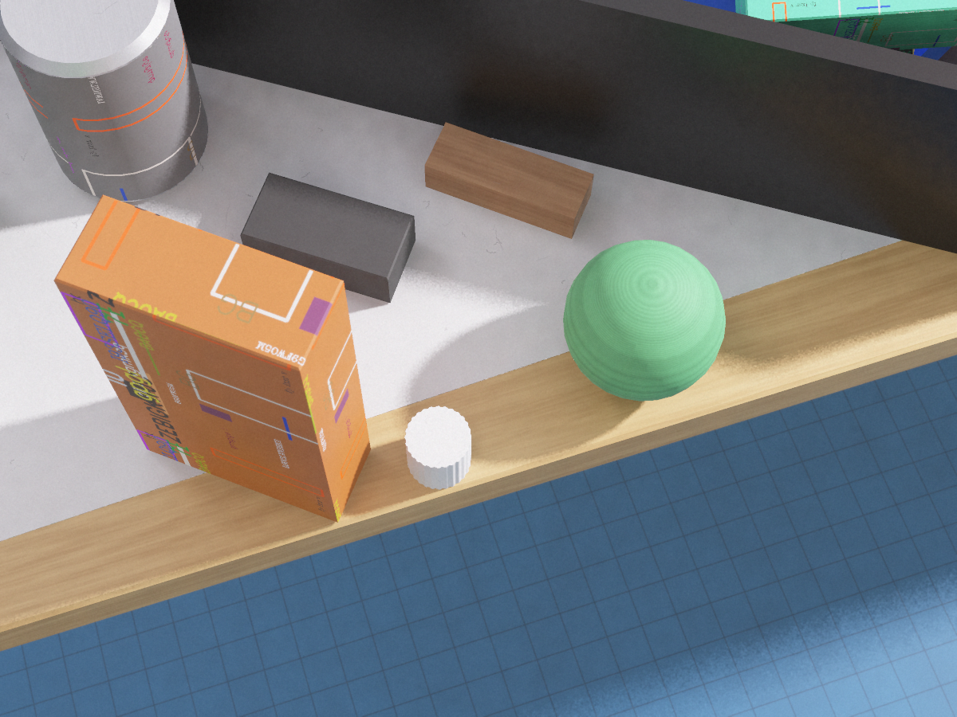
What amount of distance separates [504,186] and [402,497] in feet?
0.503

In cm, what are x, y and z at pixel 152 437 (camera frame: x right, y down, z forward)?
(-13.9, 3.4, 63.7)

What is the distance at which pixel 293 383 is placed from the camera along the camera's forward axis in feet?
1.667

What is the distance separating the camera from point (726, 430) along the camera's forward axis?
1.472m

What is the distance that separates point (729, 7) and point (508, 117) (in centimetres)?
11.9

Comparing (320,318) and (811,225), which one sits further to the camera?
(811,225)

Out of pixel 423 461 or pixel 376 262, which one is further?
pixel 376 262

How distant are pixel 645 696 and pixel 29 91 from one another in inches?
35.79

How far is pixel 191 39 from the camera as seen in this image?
0.722 metres

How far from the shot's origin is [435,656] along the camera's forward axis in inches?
54.26

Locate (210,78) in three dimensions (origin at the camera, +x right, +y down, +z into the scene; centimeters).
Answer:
(-13.3, -13.9, 73.8)

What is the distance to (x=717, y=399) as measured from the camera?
2.202 feet

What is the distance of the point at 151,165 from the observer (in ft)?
2.241

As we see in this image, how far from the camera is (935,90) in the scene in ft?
1.969

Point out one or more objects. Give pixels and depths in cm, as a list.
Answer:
- can (109,91): 62.5 cm
- box (332,235): 67.5 cm

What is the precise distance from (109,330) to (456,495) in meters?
0.190

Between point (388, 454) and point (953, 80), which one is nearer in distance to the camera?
point (953, 80)

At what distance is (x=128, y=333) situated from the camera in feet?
1.728
